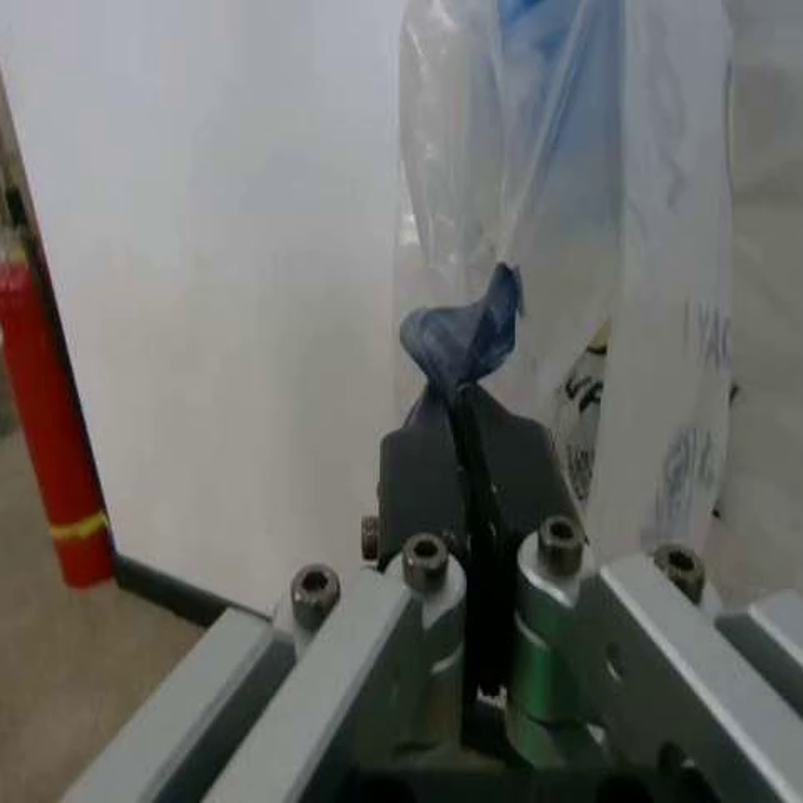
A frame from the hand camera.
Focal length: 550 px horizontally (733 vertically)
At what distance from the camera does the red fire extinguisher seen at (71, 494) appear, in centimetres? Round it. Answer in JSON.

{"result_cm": 91}

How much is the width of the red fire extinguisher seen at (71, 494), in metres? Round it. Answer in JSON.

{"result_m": 0.09}

